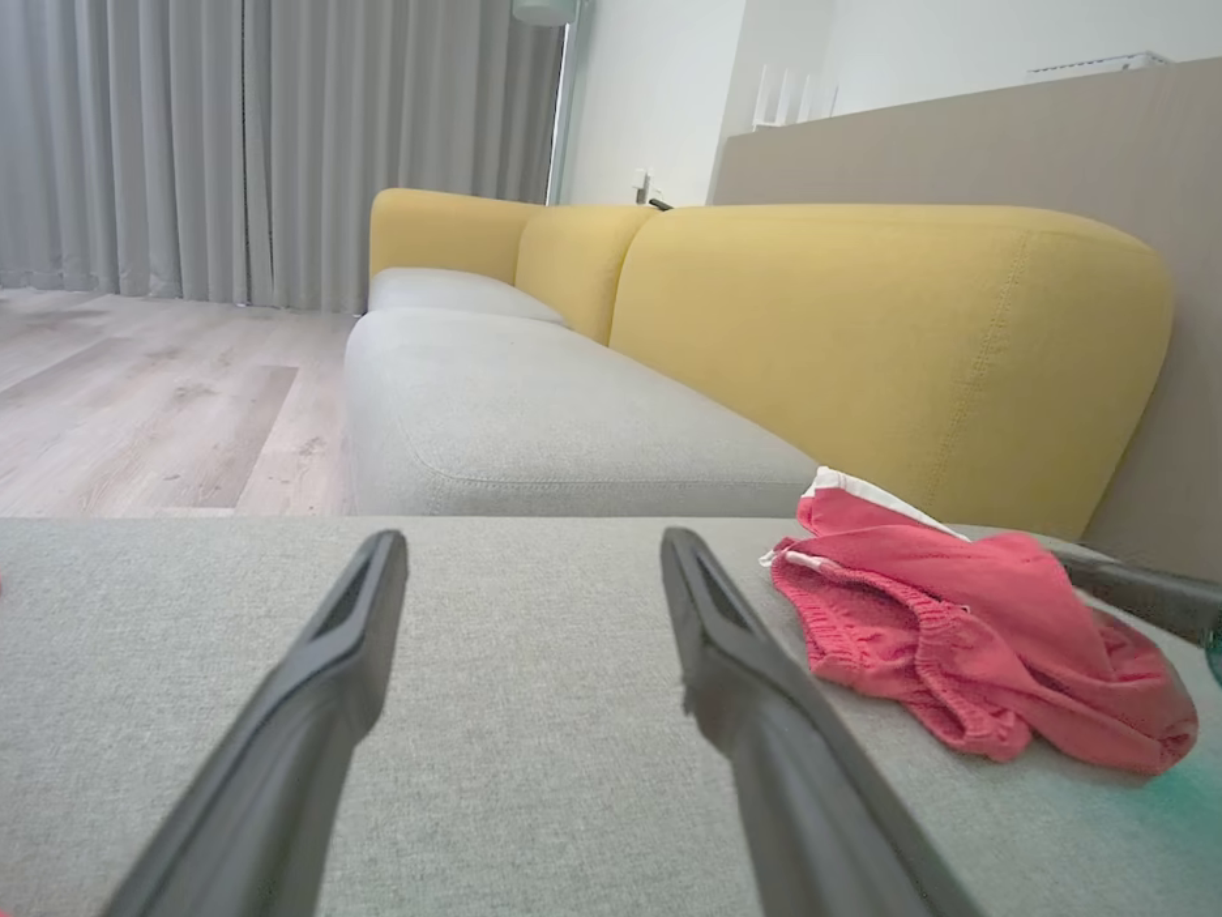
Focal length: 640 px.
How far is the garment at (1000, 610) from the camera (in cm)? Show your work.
True size ~ 9.9 cm
Opposite edges: (936, 734), (1036, 542)
Size in the image = sqrt((1036 - 936)**2 + (734 - 542)**2) = 216 px
Distance from the camera = focal length * true size / size in the image = 640 * 9.9 / 216 = 29.3 cm
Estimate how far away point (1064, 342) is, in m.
0.691
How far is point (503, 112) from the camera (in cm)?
340.4
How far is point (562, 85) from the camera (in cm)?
337.5
